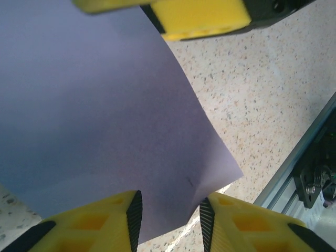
Q1. I want to know how far the sheet at (x=94, y=105) is from the spot at (x=12, y=88).
A1. about 1.6 inches

Q2. Tell me how much more distant the sheet at (x=94, y=105) is than the spot at (x=295, y=220).
A2. about 2.3 inches

Q3. is the spot at (x=324, y=148) further away than 30 inches from cam
Return a boolean.
A3. false

Q4. camera to the spot at (x=235, y=119) distance pls
A4. about 8.0 inches

Q5. Depth reading at the spot at (x=40, y=81)?
A5. about 4.3 inches

Q6. am i right that the spot at (x=277, y=93) is further from camera than the spot at (x=56, y=81)
Return a boolean.
A6. true

Q7. For this image, determine the depth of the spot at (x=12, y=88).
A7. about 4.0 inches

